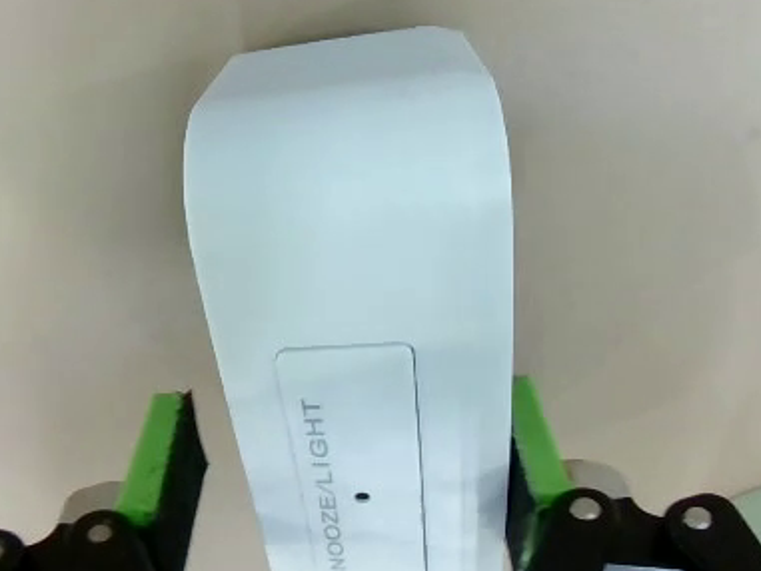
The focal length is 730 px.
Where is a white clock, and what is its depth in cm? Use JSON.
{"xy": [348, 196], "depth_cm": 9.7}
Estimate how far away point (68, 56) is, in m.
0.161
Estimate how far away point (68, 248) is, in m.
0.181
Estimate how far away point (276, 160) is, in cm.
9.9
